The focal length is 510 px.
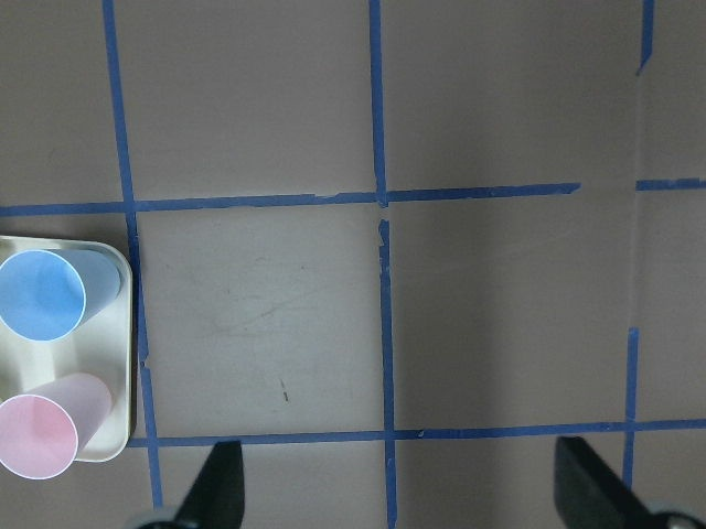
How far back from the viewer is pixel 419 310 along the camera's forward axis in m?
0.50

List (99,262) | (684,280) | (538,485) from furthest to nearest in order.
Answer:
(538,485) → (684,280) → (99,262)

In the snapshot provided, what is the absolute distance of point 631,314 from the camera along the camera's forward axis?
497mm

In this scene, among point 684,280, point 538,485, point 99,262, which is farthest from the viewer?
point 538,485

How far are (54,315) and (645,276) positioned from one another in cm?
55.0

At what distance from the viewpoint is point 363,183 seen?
48.1 centimetres

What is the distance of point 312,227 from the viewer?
0.49m

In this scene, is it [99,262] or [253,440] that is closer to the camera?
[99,262]

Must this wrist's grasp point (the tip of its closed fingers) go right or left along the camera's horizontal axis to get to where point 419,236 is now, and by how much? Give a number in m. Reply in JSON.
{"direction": "right", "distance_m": 0.048}

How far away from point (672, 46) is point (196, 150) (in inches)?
17.50

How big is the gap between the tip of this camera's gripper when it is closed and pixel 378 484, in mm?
401

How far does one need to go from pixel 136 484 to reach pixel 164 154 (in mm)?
337

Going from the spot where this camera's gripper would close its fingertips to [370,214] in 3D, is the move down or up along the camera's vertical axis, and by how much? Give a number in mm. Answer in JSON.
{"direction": "up", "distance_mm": 107}

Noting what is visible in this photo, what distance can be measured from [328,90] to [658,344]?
40.1 cm

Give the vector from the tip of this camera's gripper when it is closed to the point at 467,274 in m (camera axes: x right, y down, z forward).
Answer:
(0.094, -0.049, 0.332)

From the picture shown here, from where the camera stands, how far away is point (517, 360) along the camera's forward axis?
0.51 metres

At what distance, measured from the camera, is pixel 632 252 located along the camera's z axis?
1.601 ft

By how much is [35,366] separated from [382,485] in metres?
0.37

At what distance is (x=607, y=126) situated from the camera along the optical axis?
47.1 centimetres

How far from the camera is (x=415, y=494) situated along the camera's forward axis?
52.6 cm

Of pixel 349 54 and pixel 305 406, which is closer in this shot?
pixel 349 54

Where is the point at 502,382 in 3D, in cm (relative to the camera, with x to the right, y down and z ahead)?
(14.5, 11.6, 50.8)

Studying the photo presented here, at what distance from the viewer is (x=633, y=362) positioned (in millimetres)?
504

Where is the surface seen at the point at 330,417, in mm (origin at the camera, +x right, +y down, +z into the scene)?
(-26, 152, 515)

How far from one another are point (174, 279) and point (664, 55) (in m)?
0.50

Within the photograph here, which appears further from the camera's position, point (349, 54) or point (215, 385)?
point (215, 385)

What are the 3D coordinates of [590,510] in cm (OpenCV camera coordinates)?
(5.6, 5.9, 12.3)
